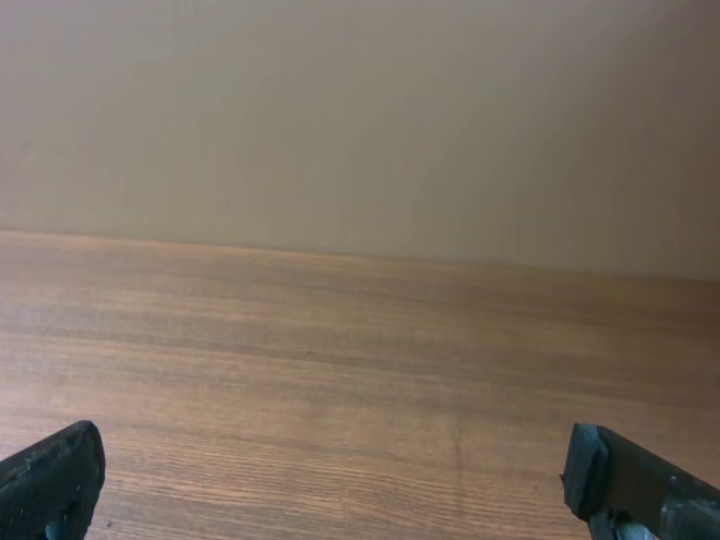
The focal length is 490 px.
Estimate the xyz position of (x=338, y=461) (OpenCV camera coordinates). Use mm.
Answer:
(-15, 128, 326)

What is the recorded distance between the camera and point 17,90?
1.868ft

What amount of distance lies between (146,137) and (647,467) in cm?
62.5

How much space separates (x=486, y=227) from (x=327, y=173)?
20.7 centimetres

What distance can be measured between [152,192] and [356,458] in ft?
1.487

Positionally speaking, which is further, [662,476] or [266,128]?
[266,128]

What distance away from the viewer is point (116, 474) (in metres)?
0.302

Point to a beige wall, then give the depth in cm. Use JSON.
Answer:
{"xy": [348, 120], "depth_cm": 56.3}

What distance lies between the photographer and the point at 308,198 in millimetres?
608

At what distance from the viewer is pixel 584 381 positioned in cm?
41.7

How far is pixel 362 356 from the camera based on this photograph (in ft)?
1.426

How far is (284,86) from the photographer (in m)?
0.550

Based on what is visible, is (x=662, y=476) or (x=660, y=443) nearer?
(x=662, y=476)

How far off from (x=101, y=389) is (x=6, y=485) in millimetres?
349

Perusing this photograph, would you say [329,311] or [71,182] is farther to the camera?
[71,182]

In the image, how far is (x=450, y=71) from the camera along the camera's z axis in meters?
0.532

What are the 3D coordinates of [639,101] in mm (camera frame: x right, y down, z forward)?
(302, -183, 533)

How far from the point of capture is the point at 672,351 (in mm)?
467
